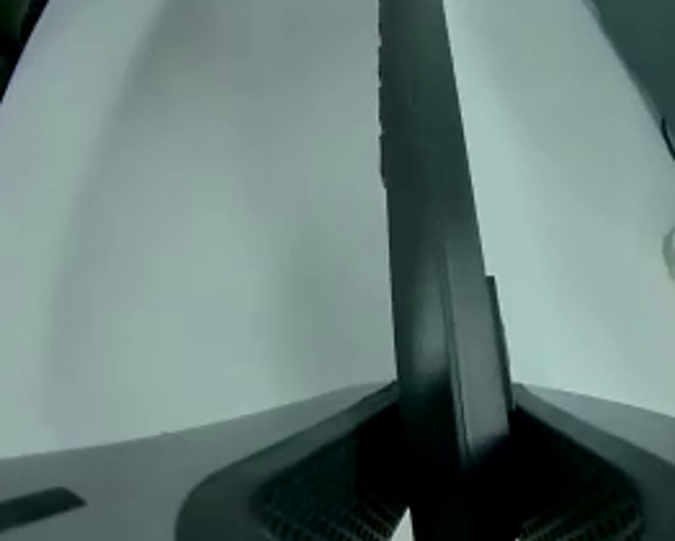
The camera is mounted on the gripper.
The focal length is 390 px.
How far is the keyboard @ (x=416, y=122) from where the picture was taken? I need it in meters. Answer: 0.107 m.
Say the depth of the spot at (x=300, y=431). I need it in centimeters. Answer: 9.0 cm.
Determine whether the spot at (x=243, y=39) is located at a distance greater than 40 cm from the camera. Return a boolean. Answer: False
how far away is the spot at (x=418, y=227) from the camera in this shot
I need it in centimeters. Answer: 10.3 cm.
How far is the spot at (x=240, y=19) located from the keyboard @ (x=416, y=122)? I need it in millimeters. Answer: 223 mm.
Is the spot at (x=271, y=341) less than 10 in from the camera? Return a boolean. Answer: True
